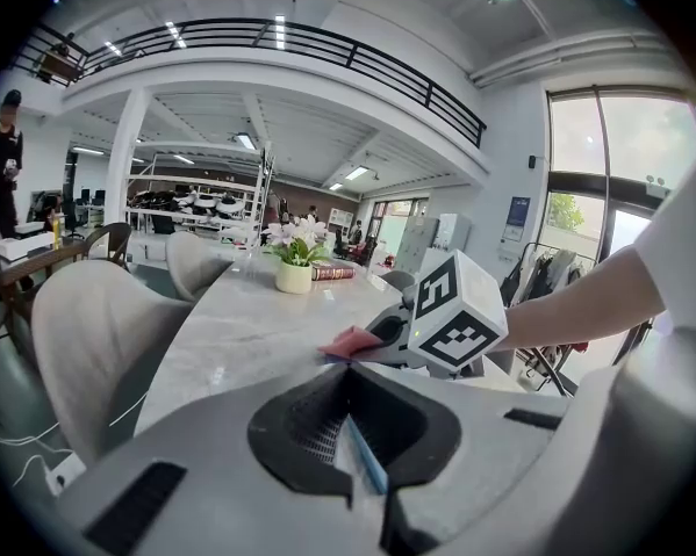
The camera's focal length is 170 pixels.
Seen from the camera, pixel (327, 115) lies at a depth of 7 ft.
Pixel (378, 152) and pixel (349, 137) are 2 ft apart.
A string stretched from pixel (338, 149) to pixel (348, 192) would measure 6 ft.
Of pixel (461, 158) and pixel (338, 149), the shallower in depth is pixel (461, 158).
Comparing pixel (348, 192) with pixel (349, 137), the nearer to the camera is pixel (349, 137).
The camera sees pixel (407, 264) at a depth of 12 ft.
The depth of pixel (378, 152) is 10 ft.
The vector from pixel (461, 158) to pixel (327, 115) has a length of 8 ft.
